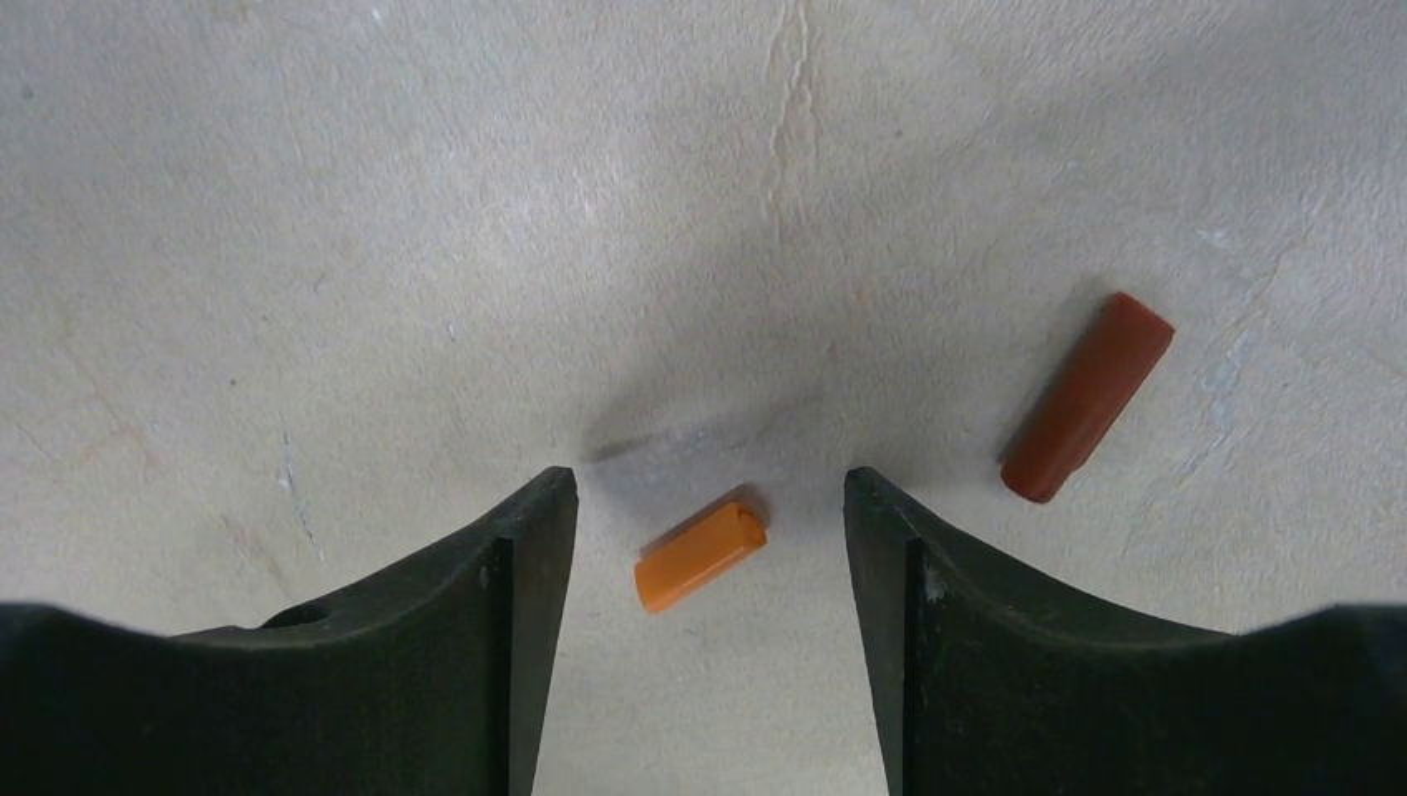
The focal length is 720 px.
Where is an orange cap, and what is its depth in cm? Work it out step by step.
Location: (701, 554)
Edge pixels: (639, 592), (756, 517)
Size in the image = sqrt((756 - 639)**2 + (592 - 517)**2) = 139 px
Physical size ~ 3.2 cm
Distance = focal length * physical size / size in the image = 720 * 3.2 / 139 = 16.6 cm
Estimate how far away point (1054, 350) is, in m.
0.135
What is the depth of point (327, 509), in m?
0.173
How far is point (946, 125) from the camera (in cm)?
12.0
